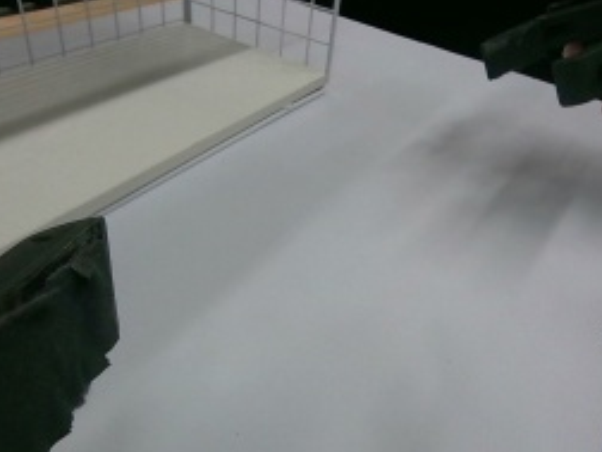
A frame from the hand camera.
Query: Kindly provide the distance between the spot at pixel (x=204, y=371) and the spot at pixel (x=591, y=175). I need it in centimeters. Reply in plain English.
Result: Roughly 31.1 cm in a straight line.
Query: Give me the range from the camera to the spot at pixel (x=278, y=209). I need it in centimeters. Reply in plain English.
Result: I'd estimate 29.7 cm.
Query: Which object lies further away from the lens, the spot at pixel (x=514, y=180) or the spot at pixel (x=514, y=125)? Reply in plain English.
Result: The spot at pixel (x=514, y=125) is further away.
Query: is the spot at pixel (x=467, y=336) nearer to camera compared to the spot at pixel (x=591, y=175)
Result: Yep.
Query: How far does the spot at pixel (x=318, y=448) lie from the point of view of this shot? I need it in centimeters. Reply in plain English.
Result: Approximately 18.8 cm.
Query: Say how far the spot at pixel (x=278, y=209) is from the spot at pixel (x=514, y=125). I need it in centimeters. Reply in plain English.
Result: Looks like 23.4 cm.
